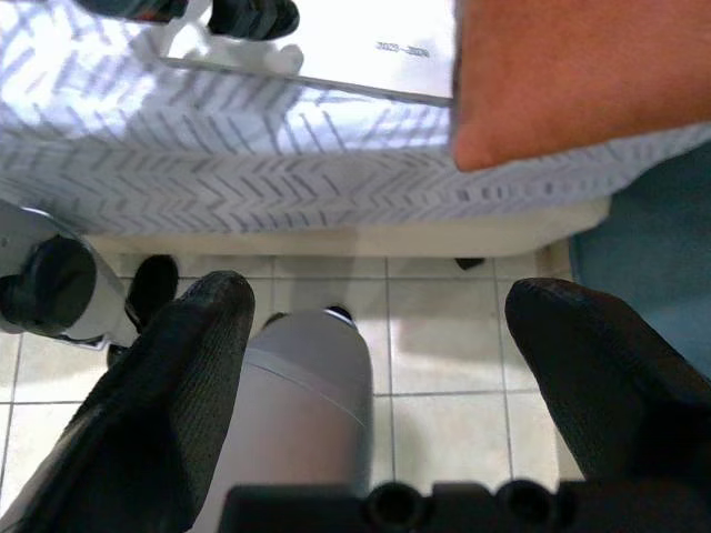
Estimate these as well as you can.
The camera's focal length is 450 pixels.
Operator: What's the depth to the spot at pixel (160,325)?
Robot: about 7.0 cm
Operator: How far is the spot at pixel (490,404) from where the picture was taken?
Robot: about 73.5 cm
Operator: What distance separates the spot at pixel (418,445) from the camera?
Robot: about 71.5 cm
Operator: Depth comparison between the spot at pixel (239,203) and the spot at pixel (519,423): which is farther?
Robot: the spot at pixel (519,423)
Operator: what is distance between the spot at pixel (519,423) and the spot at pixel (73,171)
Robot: about 70.8 cm
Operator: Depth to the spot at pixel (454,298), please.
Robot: about 75.6 cm
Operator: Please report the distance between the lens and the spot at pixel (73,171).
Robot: about 33.5 cm
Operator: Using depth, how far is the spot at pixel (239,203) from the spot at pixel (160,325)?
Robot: about 34.2 cm
